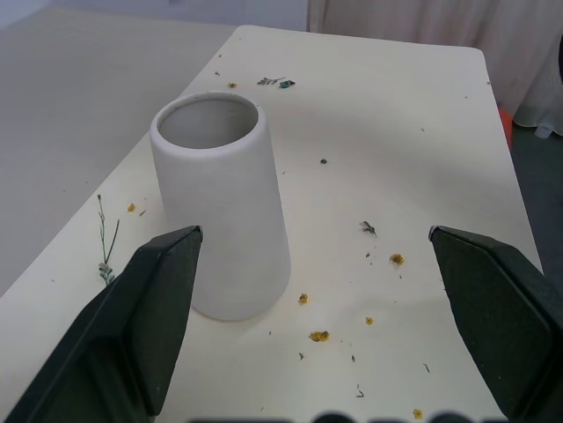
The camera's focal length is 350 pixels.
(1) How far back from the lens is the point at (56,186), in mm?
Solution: 329 mm.
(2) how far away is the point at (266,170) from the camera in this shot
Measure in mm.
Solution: 174 mm.
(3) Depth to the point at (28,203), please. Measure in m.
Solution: 0.315 m.
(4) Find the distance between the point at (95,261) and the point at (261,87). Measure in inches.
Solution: 11.8 in.
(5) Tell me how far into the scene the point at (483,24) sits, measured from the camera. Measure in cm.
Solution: 141.2 cm.
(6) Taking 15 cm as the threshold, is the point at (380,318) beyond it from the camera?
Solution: Yep.
